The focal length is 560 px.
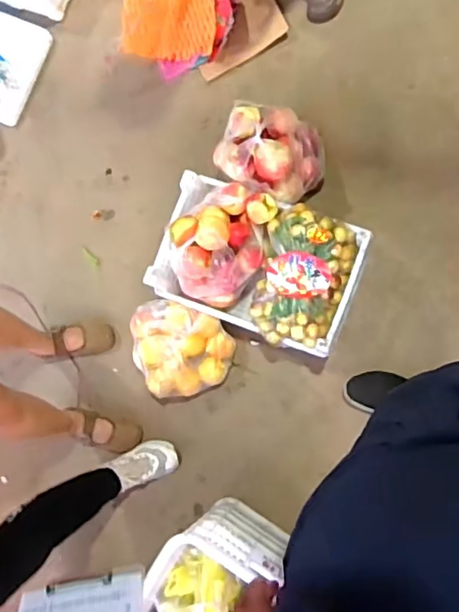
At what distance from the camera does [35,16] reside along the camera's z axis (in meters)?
1.650

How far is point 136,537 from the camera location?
58.29 inches

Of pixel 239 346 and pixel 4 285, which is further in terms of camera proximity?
pixel 4 285

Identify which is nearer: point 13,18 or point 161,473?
point 161,473

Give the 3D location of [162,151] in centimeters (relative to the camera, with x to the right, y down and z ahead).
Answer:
(-17.5, -41.3, 154.2)

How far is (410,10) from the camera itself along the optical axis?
1.429 metres

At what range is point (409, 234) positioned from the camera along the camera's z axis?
4.589 feet

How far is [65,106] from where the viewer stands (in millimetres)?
1605

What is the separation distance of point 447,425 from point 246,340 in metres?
0.996

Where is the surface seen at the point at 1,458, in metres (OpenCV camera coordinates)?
(-0.623, 0.422, 1.595)

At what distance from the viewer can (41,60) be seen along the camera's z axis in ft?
5.324

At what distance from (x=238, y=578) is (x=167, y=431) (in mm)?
533

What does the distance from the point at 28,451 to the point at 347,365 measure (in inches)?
36.11

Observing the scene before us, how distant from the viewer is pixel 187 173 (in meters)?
1.380

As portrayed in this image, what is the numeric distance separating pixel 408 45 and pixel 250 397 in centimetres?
100.6

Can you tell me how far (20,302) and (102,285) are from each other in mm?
232

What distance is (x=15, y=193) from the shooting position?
65.66 inches

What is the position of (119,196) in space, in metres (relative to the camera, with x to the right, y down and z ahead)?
(-0.295, -0.297, 1.569)

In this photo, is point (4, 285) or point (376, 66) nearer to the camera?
point (376, 66)

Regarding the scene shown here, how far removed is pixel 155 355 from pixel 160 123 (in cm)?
63.4

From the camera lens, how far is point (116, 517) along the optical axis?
149.1 cm
